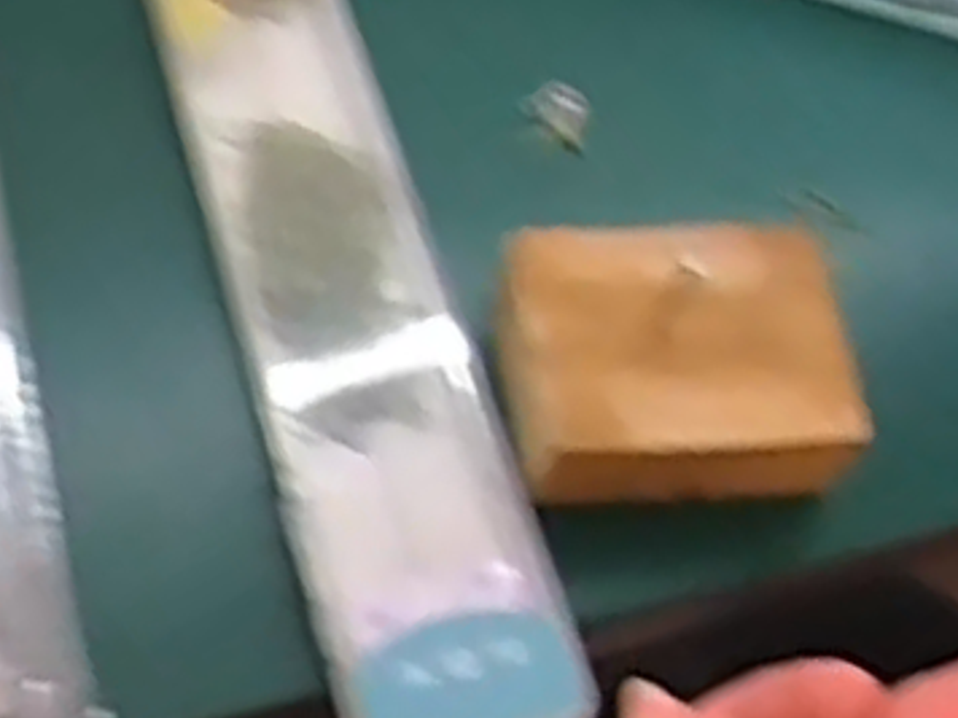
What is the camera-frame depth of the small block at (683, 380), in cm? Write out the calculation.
Edges: (496, 363), (856, 363)
True size parallel to the image plane ≈ 9.9 cm
Size in the image = 856 - 496 = 360 px
Focal length ≈ 1600 px
Distance from the camera = focal length × true size / size in the image = 1600 × 9.9 / 360 = 44.0 cm
